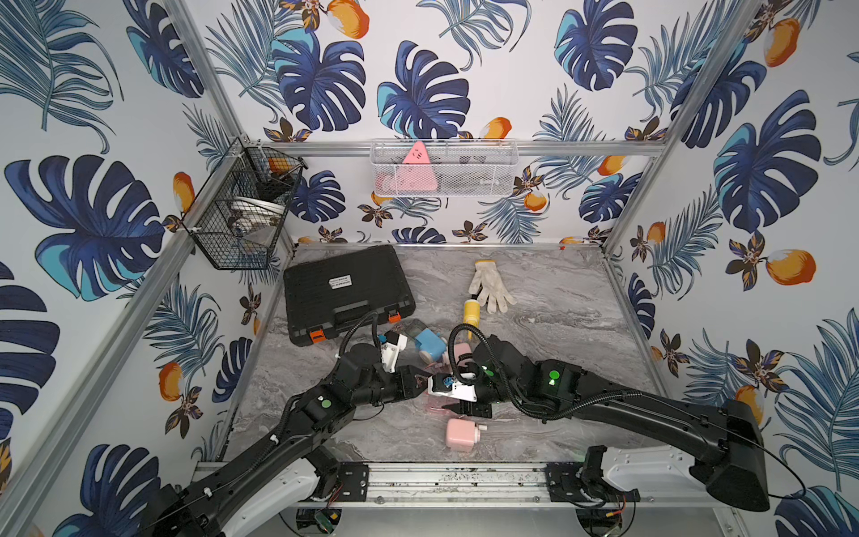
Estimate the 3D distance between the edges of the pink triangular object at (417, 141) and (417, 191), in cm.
13.2
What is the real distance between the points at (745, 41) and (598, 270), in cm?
66.6
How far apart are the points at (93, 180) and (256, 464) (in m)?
0.522
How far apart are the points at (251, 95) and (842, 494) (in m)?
1.429
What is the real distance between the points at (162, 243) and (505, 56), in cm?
86.0
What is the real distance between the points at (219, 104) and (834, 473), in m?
1.445
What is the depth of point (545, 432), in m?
0.834
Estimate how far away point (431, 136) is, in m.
0.948
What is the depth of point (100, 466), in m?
0.547
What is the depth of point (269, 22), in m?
0.736
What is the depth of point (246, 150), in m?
0.929
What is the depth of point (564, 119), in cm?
90.5
